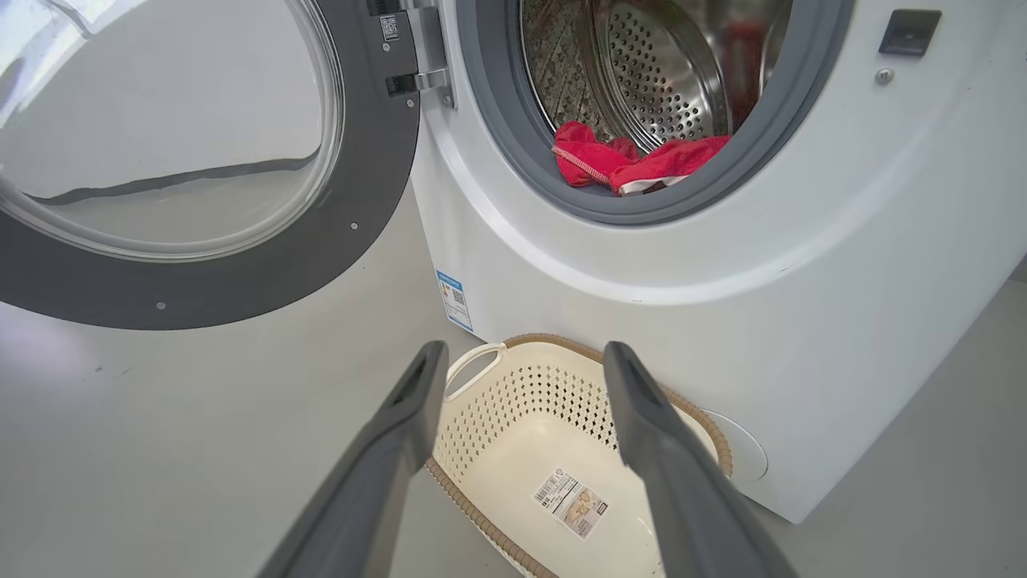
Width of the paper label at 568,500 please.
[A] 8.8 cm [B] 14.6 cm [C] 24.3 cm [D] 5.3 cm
D

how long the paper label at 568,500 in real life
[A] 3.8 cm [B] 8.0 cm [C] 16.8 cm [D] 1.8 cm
B

